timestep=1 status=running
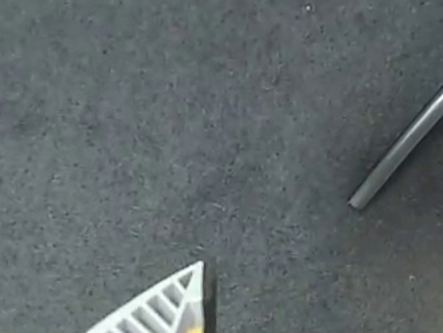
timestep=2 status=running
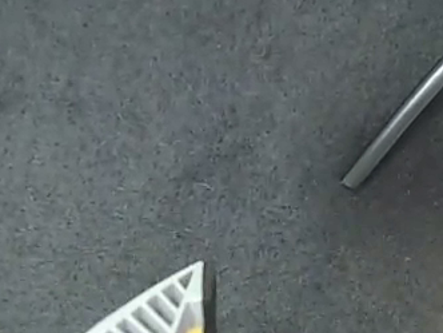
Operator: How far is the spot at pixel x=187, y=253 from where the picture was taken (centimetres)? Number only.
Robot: 17.5
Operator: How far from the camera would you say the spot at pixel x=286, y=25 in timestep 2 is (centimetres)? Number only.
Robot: 15.9
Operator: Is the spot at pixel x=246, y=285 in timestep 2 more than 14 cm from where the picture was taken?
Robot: Yep.
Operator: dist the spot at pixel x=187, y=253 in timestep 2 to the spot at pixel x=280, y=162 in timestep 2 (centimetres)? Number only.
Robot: 3.8
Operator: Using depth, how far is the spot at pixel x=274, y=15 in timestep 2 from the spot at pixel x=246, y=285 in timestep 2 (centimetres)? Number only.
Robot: 7.6
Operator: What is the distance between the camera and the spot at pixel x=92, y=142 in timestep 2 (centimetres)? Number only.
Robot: 17.1
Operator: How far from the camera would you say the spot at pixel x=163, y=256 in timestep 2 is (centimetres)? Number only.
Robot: 17.6
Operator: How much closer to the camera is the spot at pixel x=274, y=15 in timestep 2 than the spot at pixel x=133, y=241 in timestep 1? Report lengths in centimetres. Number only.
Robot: 2.4
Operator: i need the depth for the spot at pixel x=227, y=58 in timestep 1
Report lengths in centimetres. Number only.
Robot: 16.9
